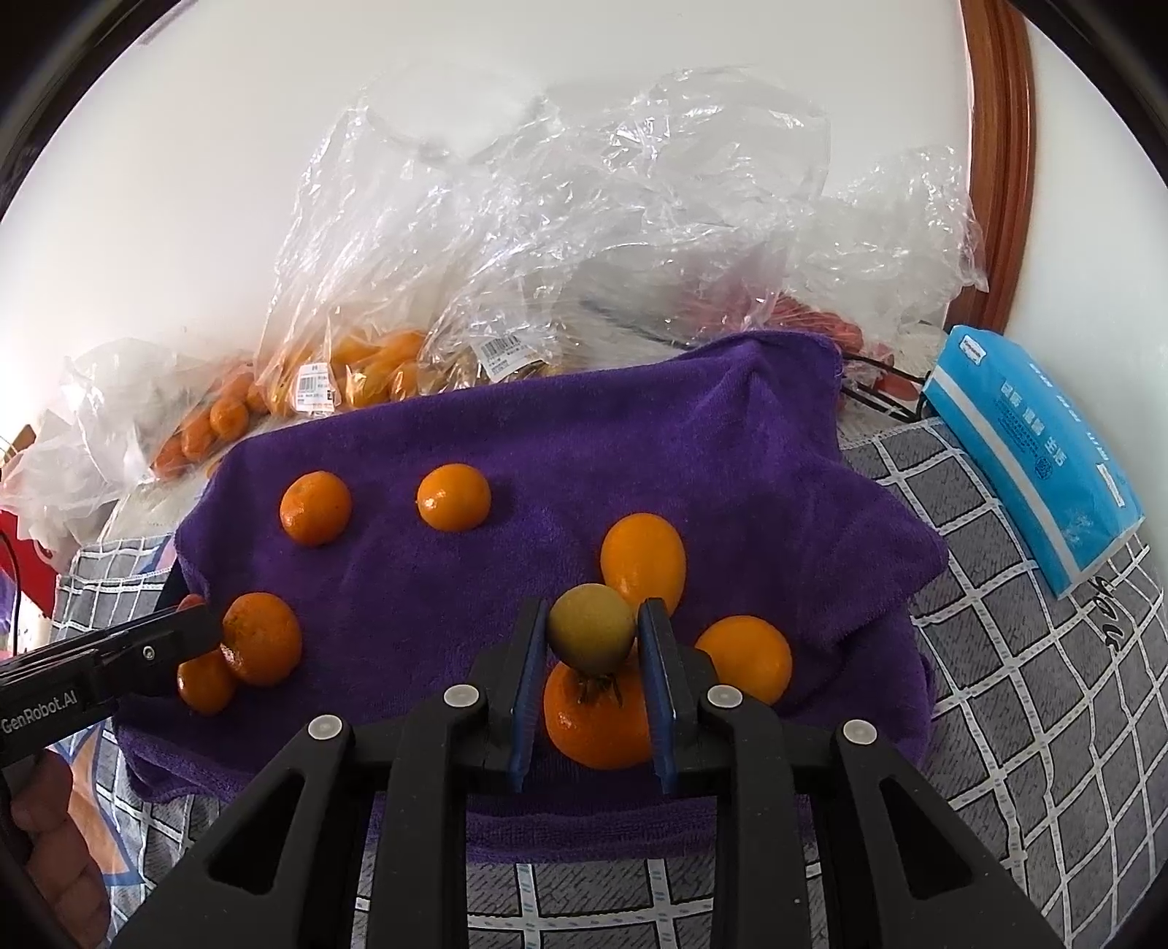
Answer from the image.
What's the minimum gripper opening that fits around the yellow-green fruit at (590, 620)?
The yellow-green fruit at (590, 620): about 2.3 centimetres.

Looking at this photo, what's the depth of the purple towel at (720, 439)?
Its depth is about 21.3 centimetres.

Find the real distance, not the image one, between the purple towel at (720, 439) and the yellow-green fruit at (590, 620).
Estimated: 13.5 centimetres.

